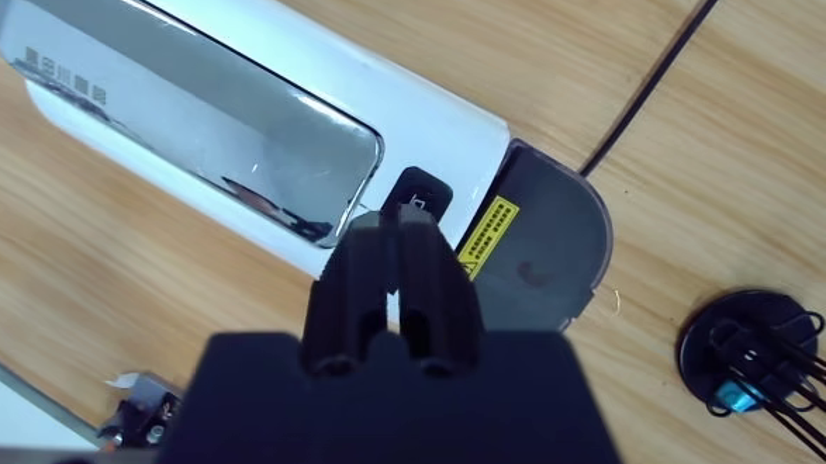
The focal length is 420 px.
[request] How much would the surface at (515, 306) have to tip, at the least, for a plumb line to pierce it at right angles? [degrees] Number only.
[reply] 0
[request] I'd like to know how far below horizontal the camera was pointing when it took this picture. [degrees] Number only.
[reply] 78
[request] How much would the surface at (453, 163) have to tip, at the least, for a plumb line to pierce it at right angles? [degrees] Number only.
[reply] 30
